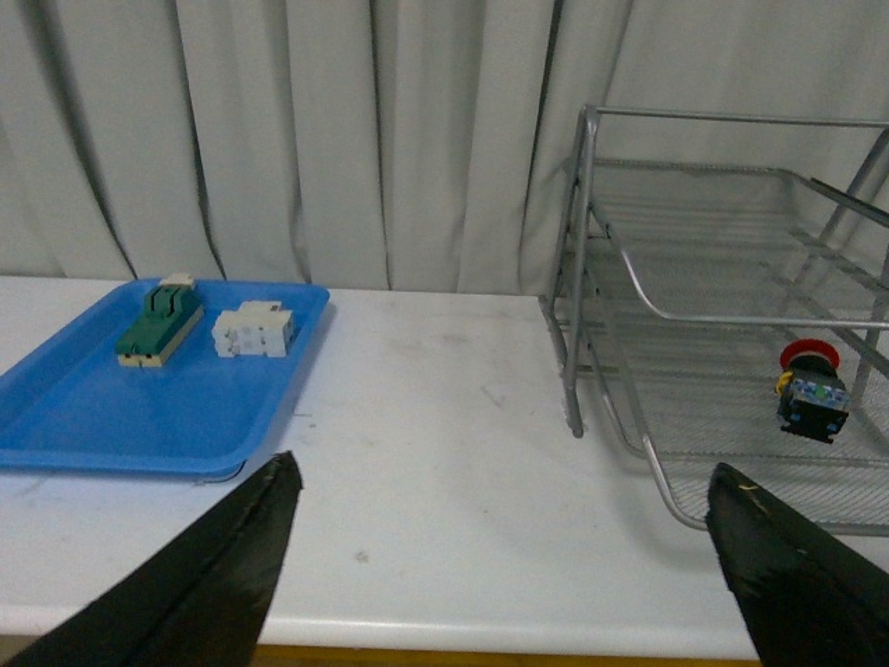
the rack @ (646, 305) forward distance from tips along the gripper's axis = 263 millimetres.
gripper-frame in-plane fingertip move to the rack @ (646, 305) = Right 130 millimetres / down 98 millimetres.
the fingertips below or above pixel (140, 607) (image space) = Above.
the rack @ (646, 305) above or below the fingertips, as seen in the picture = Above.
